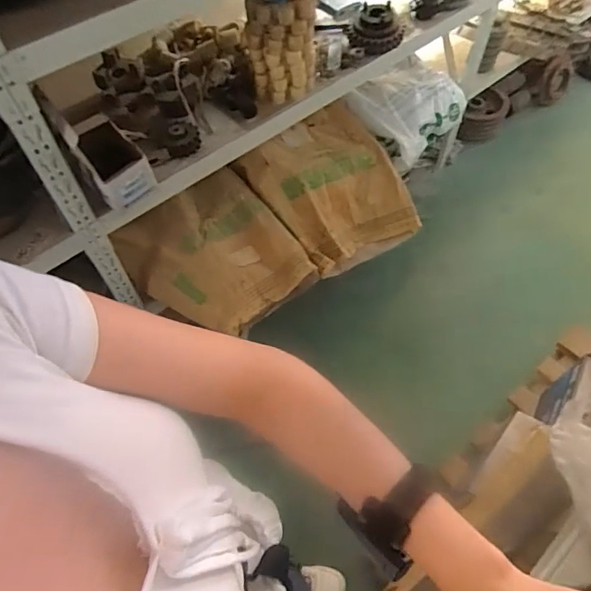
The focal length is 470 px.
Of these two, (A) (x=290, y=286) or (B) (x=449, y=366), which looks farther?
(B) (x=449, y=366)

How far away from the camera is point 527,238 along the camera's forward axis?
185.9 cm

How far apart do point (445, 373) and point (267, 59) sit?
1.184 metres

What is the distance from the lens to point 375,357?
1.766m

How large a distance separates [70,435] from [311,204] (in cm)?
118.0

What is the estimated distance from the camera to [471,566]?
31.2 centimetres

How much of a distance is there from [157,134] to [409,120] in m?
0.889

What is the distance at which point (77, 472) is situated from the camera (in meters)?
0.217

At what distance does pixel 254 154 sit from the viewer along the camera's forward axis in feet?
4.211

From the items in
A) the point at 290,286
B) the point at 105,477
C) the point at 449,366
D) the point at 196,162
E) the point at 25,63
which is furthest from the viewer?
the point at 449,366

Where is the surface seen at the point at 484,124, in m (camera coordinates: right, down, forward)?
(0.828, -0.749, 2.072)

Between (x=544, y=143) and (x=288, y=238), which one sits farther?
(x=544, y=143)

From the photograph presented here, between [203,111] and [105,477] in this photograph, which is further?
[203,111]

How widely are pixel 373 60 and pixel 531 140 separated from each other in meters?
1.166

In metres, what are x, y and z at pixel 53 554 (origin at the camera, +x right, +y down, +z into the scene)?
(-0.101, 0.108, 0.198)

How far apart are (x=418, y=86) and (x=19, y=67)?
1247 mm

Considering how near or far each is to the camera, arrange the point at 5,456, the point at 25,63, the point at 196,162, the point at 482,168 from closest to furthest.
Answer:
the point at 5,456, the point at 25,63, the point at 196,162, the point at 482,168

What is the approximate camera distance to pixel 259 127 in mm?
1109

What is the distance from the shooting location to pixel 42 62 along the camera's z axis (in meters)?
0.684

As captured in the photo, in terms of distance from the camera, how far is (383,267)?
1.909m

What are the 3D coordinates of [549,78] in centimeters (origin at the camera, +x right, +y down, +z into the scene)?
(118.4, -101.2, 220.8)

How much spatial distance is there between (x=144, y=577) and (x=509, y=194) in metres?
2.043

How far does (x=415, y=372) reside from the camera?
1718 mm
